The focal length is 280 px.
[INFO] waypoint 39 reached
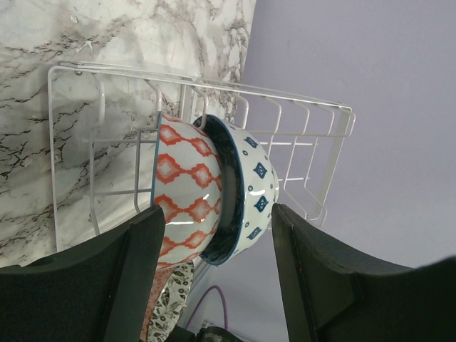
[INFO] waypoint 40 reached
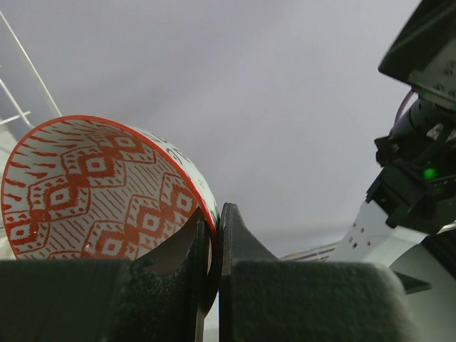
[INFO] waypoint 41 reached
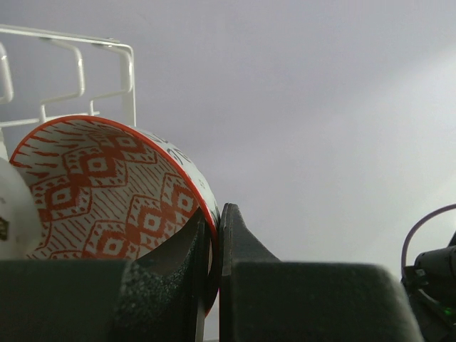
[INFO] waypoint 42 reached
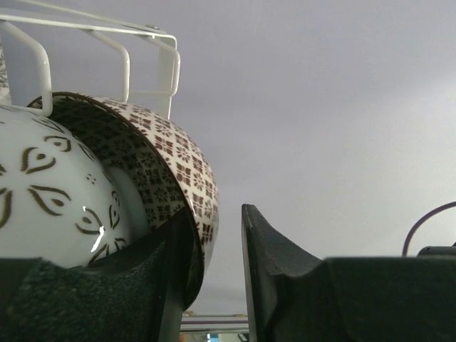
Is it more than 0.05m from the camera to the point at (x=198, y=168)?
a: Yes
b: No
a

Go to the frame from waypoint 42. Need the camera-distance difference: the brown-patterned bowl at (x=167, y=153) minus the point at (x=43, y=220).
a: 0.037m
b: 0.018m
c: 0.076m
a

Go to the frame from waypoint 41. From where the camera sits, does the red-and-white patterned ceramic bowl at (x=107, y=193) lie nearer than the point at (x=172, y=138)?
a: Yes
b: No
a

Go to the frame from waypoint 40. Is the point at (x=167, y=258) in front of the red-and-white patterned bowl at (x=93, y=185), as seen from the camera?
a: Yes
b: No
a

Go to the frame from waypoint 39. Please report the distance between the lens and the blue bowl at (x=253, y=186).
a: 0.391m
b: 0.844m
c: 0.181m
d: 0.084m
c

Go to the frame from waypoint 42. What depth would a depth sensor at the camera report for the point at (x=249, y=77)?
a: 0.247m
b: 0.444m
b

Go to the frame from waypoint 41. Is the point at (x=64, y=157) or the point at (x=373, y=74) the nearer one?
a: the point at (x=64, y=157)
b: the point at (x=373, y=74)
a

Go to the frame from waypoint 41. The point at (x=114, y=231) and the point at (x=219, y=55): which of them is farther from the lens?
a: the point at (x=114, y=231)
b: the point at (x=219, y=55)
b

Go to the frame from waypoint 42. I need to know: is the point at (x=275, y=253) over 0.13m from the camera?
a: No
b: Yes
a

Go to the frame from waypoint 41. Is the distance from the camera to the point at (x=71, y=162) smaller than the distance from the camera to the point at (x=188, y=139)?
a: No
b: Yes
b

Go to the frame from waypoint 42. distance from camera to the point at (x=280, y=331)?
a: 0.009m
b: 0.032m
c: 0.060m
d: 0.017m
c

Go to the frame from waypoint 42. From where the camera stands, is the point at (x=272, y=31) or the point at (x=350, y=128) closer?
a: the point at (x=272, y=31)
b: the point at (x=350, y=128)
a

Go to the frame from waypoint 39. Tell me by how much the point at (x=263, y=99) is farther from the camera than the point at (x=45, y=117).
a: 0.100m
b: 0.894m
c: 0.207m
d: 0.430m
d

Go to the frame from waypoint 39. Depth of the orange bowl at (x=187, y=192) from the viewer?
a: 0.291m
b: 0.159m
b

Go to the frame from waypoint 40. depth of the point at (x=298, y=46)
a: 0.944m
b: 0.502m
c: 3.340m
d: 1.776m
b

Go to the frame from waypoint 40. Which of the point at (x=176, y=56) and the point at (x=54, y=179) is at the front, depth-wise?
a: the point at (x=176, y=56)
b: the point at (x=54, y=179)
b

